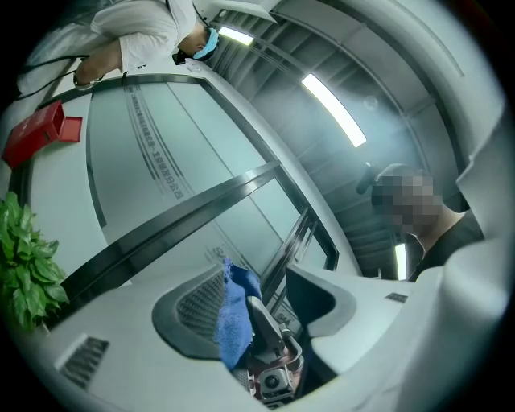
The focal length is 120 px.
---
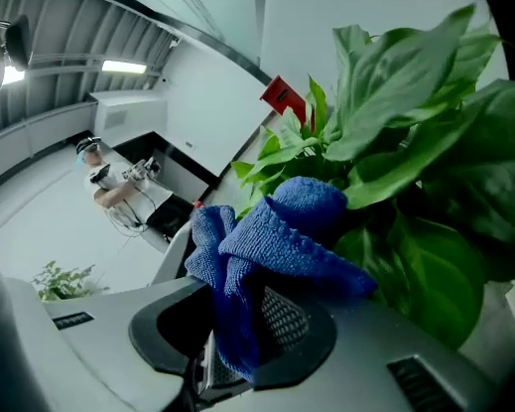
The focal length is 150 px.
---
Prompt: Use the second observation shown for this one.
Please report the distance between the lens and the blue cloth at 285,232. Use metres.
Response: 0.08 meters

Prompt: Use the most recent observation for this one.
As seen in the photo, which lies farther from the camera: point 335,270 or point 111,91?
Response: point 111,91

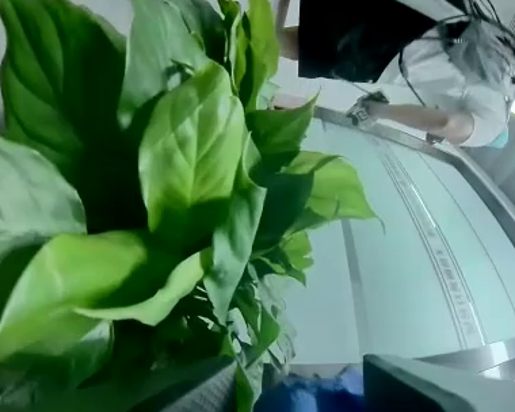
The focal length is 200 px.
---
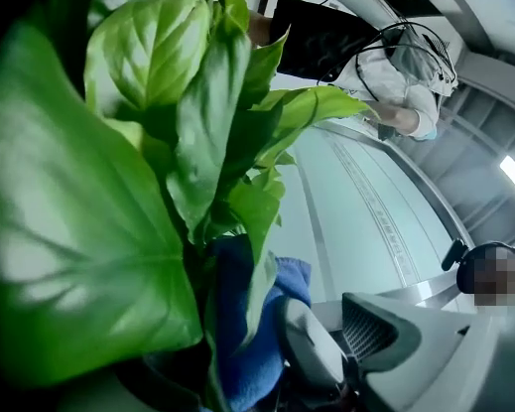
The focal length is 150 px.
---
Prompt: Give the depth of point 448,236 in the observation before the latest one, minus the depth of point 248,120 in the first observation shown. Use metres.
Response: -0.91 meters

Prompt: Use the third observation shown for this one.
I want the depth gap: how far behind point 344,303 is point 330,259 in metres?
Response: 0.13 meters

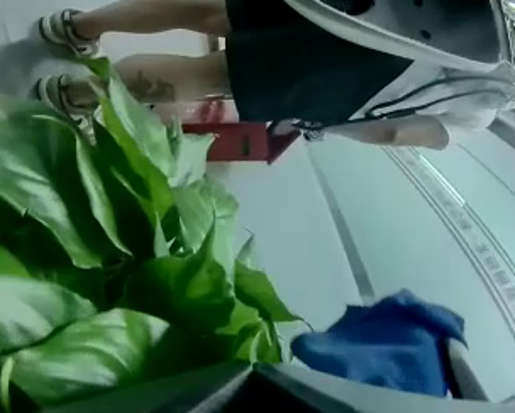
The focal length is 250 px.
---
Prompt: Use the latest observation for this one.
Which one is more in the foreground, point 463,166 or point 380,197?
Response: point 380,197

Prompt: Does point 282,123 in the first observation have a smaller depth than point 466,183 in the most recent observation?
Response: no

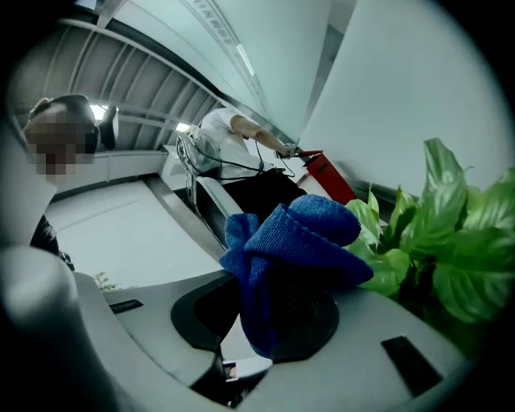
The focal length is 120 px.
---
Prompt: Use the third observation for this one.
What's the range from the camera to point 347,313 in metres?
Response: 0.55 meters

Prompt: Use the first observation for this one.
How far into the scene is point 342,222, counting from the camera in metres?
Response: 2.24 meters

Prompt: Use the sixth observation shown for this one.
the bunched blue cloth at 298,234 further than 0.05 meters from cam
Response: yes

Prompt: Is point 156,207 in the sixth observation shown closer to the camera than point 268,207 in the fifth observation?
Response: no

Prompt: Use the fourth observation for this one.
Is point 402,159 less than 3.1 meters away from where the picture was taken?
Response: yes

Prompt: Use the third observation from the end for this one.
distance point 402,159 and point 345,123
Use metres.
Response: 1.06 meters

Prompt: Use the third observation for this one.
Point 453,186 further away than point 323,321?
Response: yes

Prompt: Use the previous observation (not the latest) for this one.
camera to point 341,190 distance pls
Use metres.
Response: 1.11 meters

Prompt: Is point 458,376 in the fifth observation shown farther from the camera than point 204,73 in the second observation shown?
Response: no

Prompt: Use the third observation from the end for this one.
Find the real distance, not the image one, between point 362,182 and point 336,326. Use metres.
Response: 1.14 meters

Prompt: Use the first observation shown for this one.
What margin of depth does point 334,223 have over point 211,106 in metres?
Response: 0.71 meters

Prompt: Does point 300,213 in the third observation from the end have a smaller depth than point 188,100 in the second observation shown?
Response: yes

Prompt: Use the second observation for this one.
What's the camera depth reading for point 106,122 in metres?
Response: 1.83 meters

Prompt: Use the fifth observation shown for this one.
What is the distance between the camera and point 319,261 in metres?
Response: 0.81 meters

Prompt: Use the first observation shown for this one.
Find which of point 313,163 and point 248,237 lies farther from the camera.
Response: point 313,163

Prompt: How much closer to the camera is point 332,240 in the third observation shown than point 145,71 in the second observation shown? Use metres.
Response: 1.38 meters

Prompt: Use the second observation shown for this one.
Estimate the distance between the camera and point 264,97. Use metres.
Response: 0.86 meters

